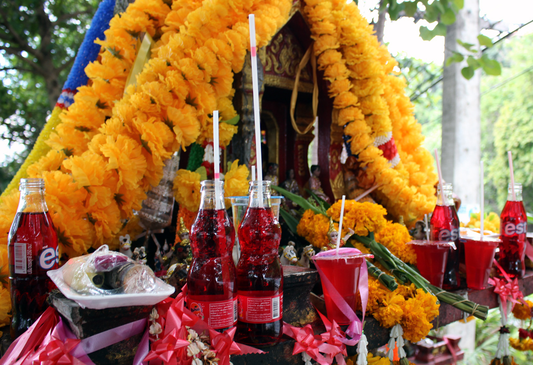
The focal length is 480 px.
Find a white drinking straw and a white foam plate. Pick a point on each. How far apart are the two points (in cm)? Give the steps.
White drinking straw: at (256, 98), depth ~ 65.0 cm
White foam plate: at (112, 298), depth ~ 53.8 cm
Gap across the image ~ 29.2 cm
Depth gap = 65.0 - 53.8 = 11.2 cm
Distance = sqrt(gap across the image**2 + depth gap**2) = sqrt(29.2**2 + 11.2**2) = 31.3 cm
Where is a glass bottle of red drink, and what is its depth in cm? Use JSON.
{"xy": [259, 271], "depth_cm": 65.8}
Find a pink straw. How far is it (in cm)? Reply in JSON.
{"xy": [216, 156], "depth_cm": 63.7}
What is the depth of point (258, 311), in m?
0.655
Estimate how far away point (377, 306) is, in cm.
88.2
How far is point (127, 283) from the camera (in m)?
0.565
